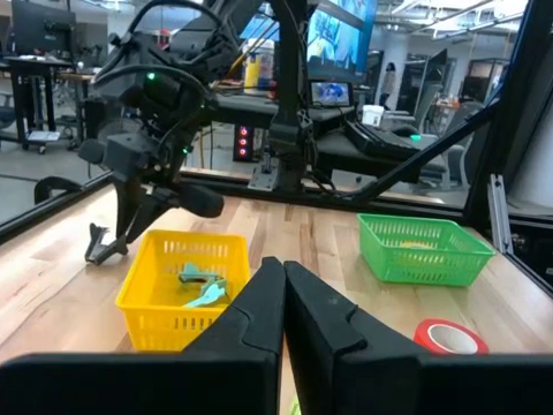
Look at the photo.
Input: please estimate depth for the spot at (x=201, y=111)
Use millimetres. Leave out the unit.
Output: 434
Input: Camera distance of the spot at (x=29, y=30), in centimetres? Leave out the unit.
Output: 298.6
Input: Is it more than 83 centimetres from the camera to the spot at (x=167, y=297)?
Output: No
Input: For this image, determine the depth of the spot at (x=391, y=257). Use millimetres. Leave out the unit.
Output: 501
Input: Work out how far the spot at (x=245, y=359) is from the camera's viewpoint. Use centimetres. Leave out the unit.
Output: 3.6
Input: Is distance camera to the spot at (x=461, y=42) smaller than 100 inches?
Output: No
